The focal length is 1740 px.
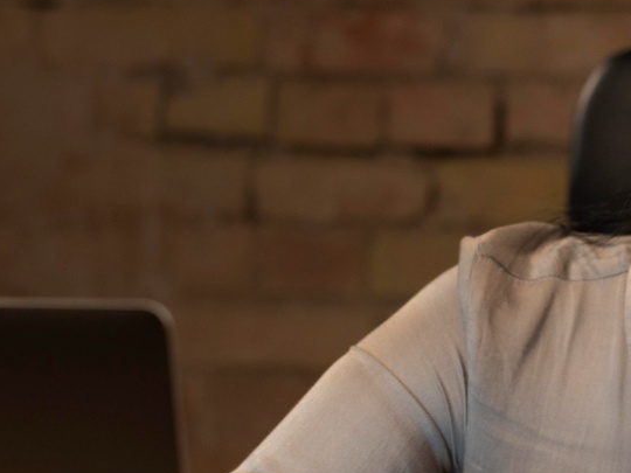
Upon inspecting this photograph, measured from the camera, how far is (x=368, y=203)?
2221 mm

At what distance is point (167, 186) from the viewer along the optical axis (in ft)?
7.54

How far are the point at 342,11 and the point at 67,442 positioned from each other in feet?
5.42

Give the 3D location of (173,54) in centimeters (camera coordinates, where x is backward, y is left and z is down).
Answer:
(-230, 18, -24)

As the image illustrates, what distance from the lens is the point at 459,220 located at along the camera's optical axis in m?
2.19

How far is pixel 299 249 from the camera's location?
2.24 m

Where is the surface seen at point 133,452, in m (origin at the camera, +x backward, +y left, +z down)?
(-0.62, 0.06, 0.08)

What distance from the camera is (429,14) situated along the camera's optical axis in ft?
7.23

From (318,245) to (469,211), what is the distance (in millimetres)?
201

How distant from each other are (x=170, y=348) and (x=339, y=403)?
63 cm

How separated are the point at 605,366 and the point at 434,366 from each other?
12 cm

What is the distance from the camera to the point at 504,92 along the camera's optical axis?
218cm

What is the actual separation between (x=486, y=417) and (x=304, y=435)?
14 centimetres

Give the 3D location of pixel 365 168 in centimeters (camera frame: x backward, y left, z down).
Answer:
(-223, -6, -9)

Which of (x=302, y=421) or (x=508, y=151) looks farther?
(x=508, y=151)

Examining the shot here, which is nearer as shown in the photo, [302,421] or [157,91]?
[302,421]

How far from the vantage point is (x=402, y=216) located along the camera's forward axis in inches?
87.0

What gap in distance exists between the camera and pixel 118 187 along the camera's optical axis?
2.31 m

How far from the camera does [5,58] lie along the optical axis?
7.75 feet

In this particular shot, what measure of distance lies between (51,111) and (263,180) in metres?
0.30
